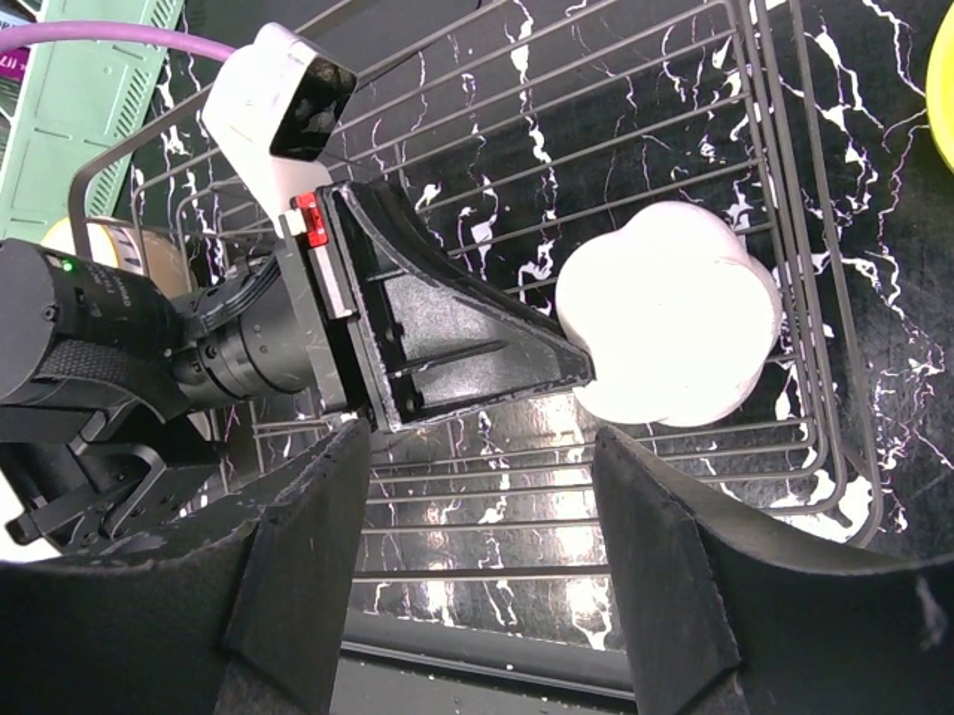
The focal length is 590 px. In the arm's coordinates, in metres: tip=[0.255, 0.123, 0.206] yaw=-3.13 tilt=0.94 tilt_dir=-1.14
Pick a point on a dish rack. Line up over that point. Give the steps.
Dish rack: pixel (617, 105)
Going straight down, the gripper lands at: (654, 383)
Offset right in the picture ≈ -0.016 m
Offset up in the picture ≈ 0.150 m
Picture right, in the arm's axes = (cos(yaw), sin(yaw)) = (cos(-3.13), sin(-3.13)) = (-1.000, -0.012)
Picture up, in the arm's axes = (-sin(yaw), cos(yaw)) = (0.012, -1.000)
Move = offset right * picture right + offset up * picture up = -0.016 * (-1.000, -0.012) + 0.150 * (0.012, -1.000) = (0.018, -0.150) m
New position = tip + move = (0.255, 0.123) + (0.018, -0.150) = (0.273, -0.027) m
Distance to move = sqrt(0.018^2 + (-0.150)^2) = 0.151 m
Lined up to begin with (within 0.02 m)? 0.151 >= 0.02, so no
